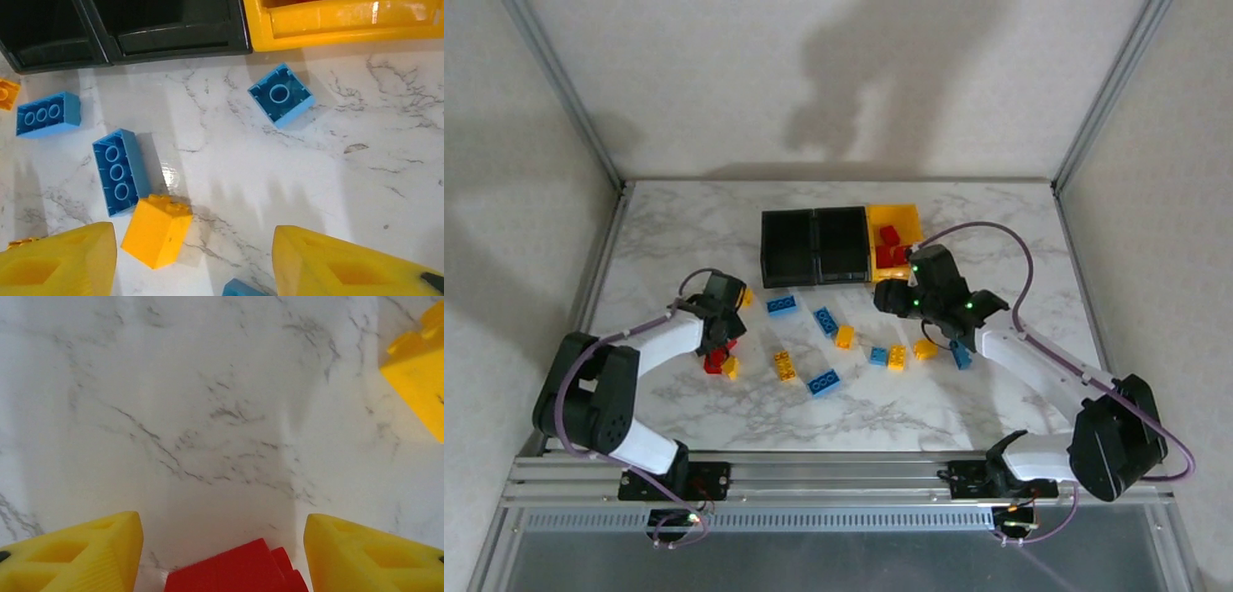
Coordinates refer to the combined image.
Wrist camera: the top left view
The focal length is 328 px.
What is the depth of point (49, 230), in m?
0.304
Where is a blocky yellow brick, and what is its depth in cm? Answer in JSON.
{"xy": [158, 228], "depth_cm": 22.4}
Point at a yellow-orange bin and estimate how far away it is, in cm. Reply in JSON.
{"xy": [352, 16], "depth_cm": 19.3}
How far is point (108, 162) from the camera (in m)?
0.273
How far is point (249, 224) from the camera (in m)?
0.230
